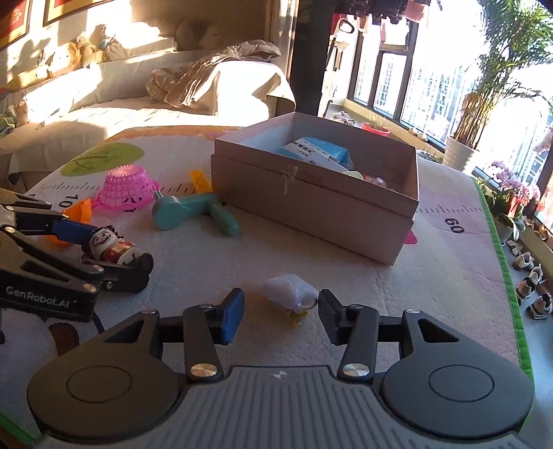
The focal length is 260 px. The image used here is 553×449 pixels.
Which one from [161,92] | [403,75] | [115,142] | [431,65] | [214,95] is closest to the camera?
[115,142]

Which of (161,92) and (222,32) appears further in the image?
(222,32)

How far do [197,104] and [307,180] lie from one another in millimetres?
891

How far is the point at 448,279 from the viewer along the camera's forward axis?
20.9 cm

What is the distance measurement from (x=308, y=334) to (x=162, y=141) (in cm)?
41.6

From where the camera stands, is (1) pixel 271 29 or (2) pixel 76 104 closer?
(1) pixel 271 29

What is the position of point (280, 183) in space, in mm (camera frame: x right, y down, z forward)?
(0, -44, 228)

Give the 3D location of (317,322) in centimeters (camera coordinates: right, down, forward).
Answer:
(2.6, 6.1, 16.8)

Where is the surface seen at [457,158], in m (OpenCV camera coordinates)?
(1.297, -0.552, 1.510)

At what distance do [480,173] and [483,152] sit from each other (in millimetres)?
177

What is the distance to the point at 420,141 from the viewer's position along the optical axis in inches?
88.34

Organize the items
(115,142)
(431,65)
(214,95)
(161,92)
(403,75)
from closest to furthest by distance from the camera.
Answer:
(115,142) < (214,95) < (161,92) < (431,65) < (403,75)

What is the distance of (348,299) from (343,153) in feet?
0.706

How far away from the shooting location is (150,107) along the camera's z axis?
3.114 feet

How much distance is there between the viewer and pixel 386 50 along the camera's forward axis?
99.35 inches

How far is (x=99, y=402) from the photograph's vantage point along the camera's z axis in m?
0.037

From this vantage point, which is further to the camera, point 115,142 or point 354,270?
point 115,142

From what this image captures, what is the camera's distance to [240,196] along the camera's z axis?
0.258m

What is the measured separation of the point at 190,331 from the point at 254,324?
94 mm

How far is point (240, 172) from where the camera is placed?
0.243 meters

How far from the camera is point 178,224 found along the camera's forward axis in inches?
9.14

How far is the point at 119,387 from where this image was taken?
4.3 centimetres

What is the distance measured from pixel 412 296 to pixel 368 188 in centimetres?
9.8
